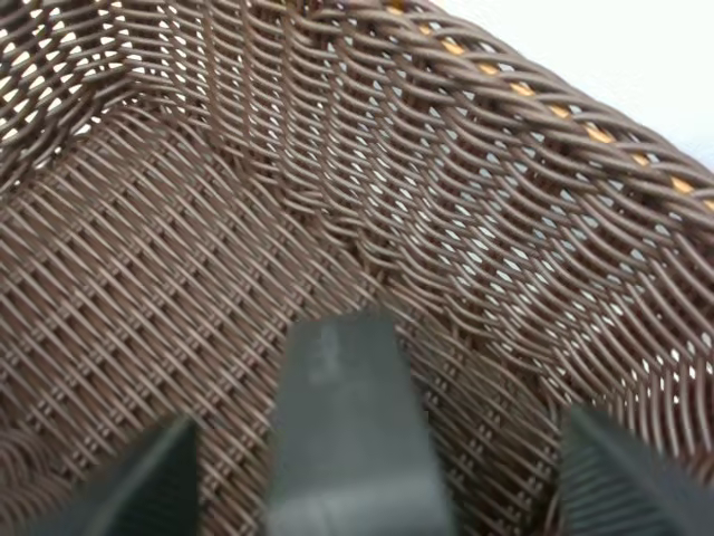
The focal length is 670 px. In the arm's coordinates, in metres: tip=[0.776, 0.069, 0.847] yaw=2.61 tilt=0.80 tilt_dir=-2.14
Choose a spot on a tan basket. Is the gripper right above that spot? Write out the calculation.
Tan basket: pixel (227, 170)
Where the gripper would land: (358, 499)
Gap right in the image ~ -0.052 m
Gap up in the image ~ 0.124 m
Image right, in the arm's axes = (cos(yaw), sin(yaw)) = (cos(2.61), sin(2.61)) = (-0.862, 0.507)
Image up, in the arm's axes = (-sin(yaw), cos(yaw)) = (-0.507, -0.862)
Move = gap right * image right + gap up * image up = -0.052 * (-0.862, 0.507) + 0.124 * (-0.507, -0.862) = (-0.018, -0.133) m
New position = tip + move = (0.776, 0.069) + (-0.018, -0.133) = (0.758, -0.064) m
Length of the move = sqrt((-0.018)**2 + (-0.133)**2) = 0.134 m
Lined up (within 0.02 m)? 0.134 >= 0.02, so no
